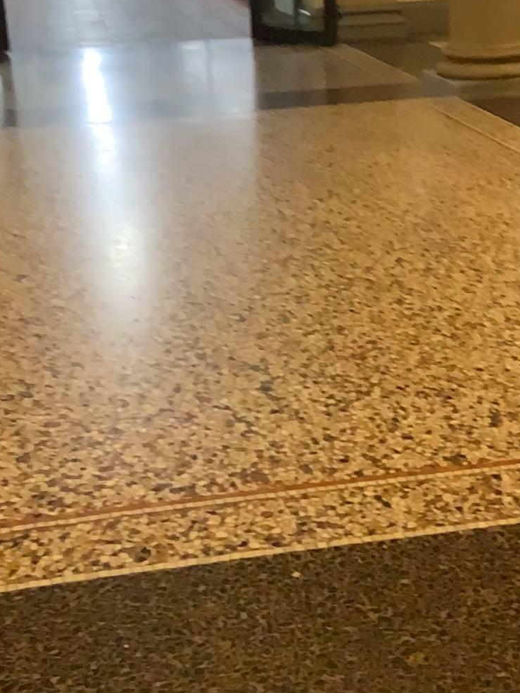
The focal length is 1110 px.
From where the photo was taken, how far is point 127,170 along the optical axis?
411 centimetres

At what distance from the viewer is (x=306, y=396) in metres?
2.25

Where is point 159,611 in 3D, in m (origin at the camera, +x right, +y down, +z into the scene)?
(-0.14, 0.36, 1.60)

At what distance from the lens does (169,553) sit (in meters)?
1.74

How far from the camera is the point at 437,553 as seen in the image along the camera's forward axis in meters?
1.71

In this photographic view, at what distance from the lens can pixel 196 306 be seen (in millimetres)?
2758

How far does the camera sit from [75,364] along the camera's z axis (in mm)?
2445

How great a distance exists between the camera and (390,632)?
1.54 meters

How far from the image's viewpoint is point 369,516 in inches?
71.8

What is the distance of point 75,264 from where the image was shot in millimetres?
3109

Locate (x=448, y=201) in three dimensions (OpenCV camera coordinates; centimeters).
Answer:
(61, -46, 355)

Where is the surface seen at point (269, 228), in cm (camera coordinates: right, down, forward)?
(3, -36, 336)
